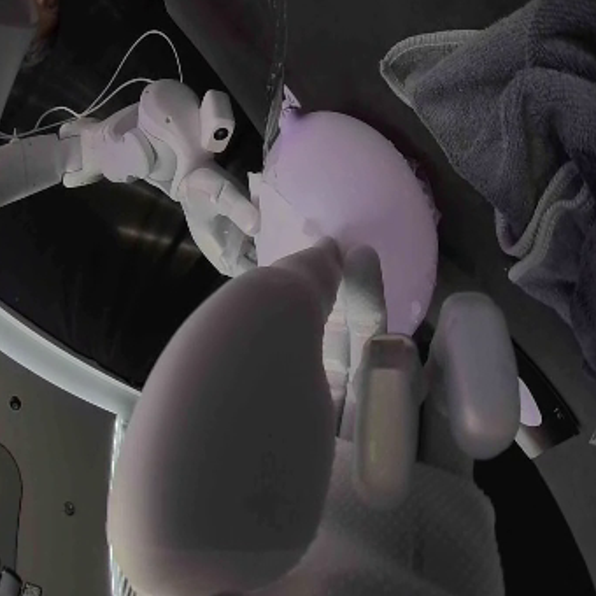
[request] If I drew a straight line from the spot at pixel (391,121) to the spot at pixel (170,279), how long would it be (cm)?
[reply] 122.3
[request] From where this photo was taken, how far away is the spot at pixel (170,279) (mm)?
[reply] 1145
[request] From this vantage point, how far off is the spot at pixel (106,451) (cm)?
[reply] 94.0
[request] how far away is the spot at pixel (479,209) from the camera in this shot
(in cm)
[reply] 14.1
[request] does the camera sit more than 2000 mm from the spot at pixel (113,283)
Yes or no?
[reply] No
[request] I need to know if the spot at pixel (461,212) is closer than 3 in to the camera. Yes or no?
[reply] No
